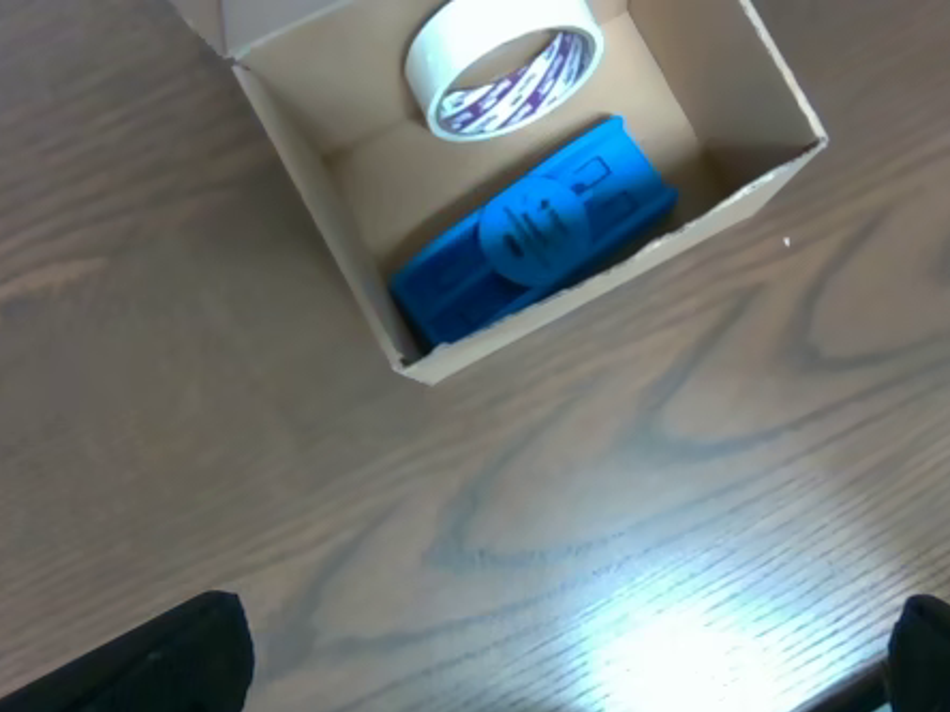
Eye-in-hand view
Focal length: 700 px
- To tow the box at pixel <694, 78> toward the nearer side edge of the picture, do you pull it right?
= yes
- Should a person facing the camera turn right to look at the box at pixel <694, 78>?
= no
